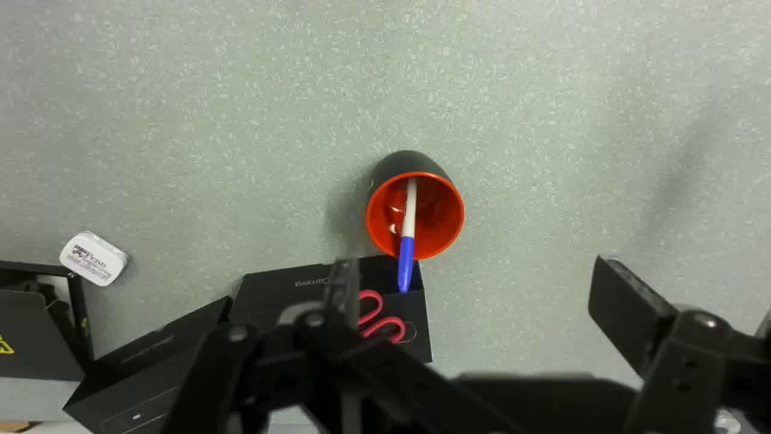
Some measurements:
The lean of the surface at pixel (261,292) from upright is 2°.
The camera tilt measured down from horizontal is 62°.
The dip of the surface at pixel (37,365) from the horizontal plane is 14°.
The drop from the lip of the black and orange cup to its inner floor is 7.6 centimetres.
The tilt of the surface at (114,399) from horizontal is 5°.
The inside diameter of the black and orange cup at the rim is 8.5 centimetres.
